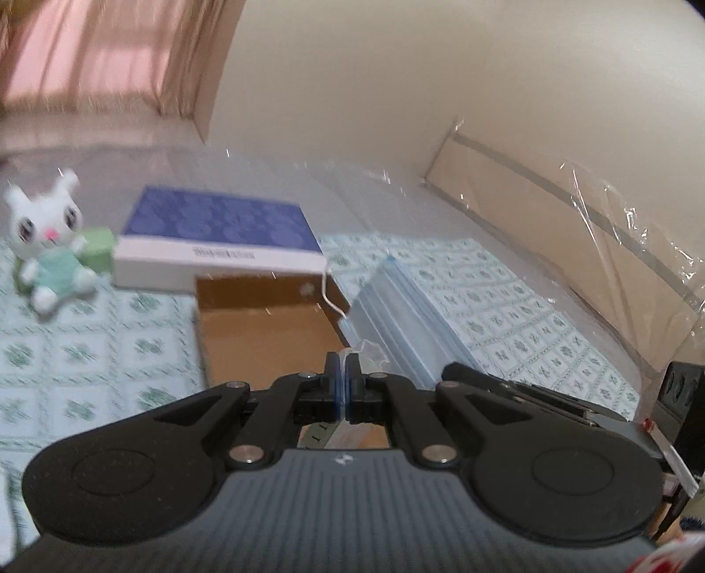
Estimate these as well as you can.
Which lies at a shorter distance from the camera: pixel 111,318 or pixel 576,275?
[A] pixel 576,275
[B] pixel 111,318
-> B
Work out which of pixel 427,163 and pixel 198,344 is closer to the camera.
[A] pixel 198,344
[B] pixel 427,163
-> A
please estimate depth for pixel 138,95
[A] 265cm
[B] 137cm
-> B
